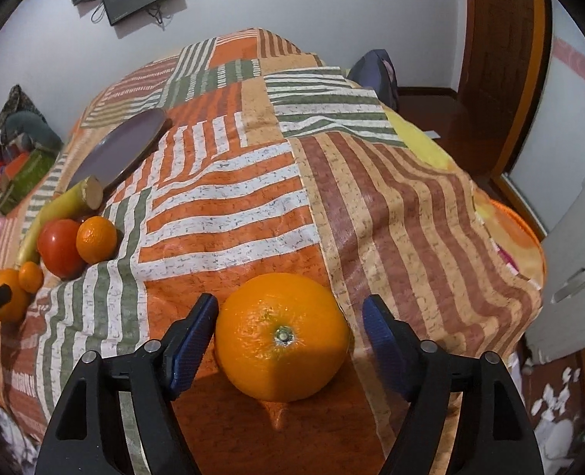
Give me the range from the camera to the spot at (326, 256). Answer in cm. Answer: 13.4
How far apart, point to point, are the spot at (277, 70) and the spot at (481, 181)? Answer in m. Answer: 1.143
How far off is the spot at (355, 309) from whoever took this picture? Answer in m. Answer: 0.125
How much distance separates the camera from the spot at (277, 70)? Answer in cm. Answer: 38.8
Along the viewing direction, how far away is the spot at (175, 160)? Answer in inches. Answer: 8.6
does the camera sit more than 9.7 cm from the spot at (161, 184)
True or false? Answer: True
